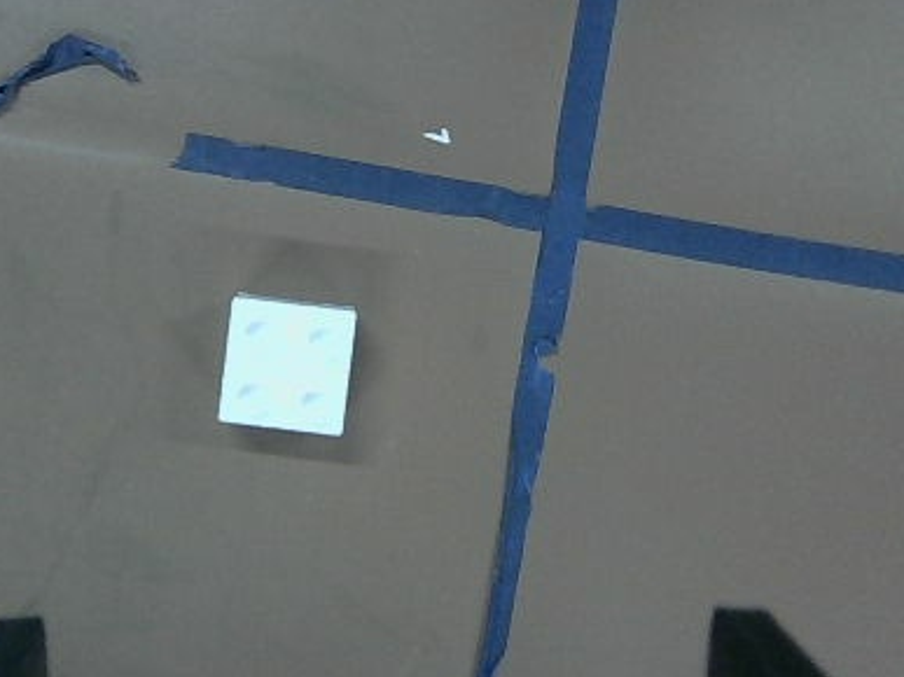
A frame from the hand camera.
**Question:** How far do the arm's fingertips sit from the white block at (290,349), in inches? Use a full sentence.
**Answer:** The Euclidean distance from the gripper fingertips to the white block at (290,349) is 4.7 inches.

